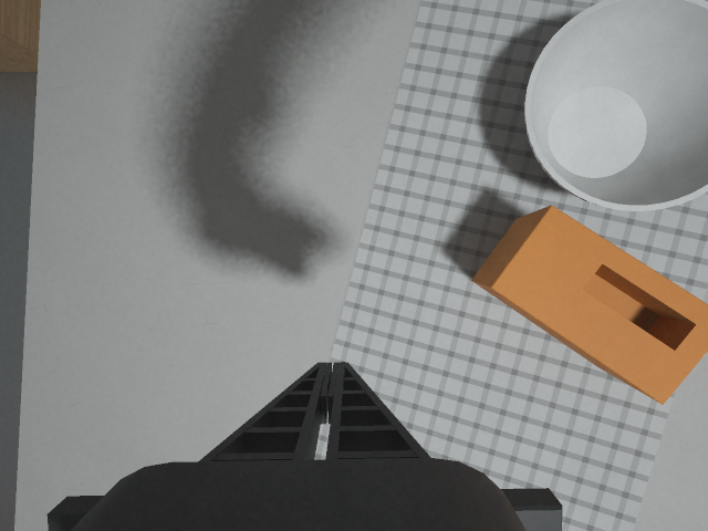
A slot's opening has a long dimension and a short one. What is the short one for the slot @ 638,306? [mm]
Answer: about 17 millimeters
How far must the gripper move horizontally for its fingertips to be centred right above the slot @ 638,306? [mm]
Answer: about 150 millimeters
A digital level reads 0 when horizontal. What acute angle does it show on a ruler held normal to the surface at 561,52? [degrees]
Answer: about 23 degrees
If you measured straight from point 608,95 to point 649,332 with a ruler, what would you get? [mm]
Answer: about 157 millimeters
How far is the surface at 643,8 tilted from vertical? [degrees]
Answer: about 17 degrees
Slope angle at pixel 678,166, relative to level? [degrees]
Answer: about 62 degrees
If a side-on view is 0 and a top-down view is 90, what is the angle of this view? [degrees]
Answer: about 81 degrees
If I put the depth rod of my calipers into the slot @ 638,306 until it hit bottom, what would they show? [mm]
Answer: about 28 millimeters
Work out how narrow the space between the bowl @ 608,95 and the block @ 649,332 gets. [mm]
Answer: about 16 millimeters
